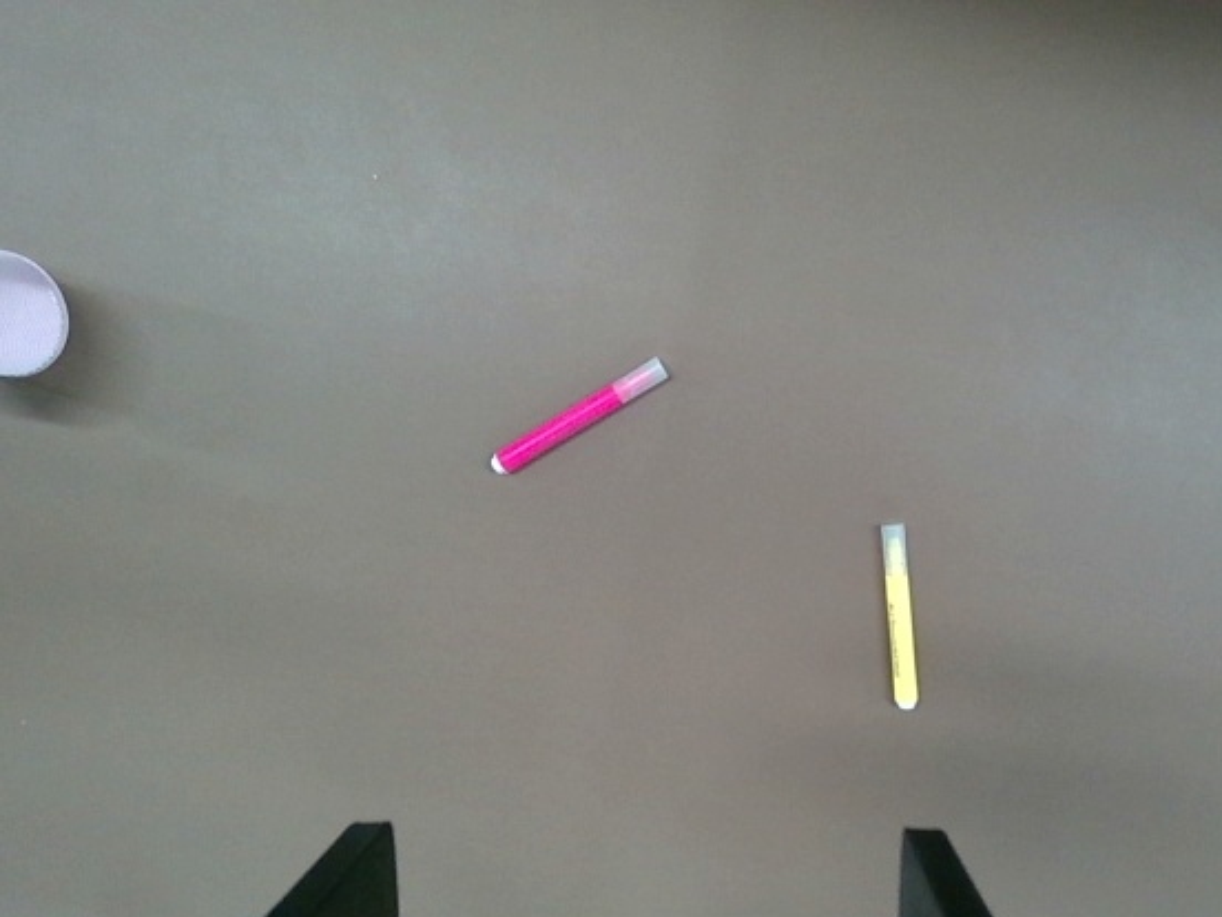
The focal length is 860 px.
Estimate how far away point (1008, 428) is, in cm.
58.2
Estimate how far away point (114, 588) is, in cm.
60.4
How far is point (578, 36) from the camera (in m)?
0.541
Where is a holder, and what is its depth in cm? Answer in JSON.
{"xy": [27, 317], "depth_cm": 55.0}
